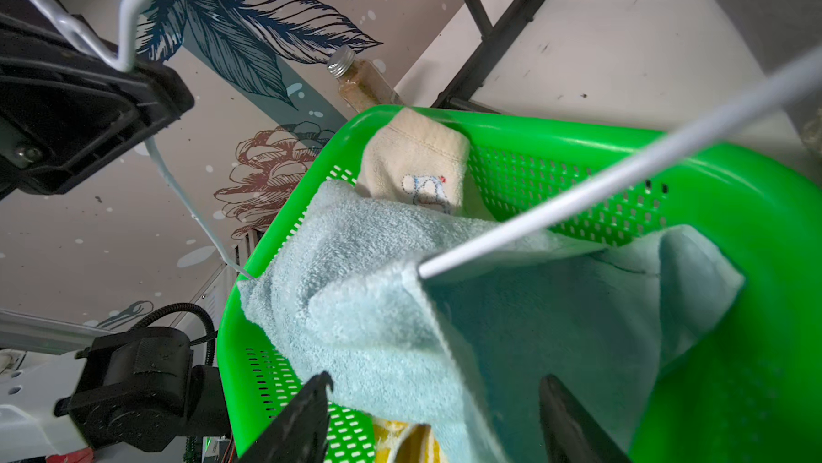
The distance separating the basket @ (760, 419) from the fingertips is 12.0 cm.
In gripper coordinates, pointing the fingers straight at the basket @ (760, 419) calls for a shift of 11.8 cm to the right and 2.4 cm down.
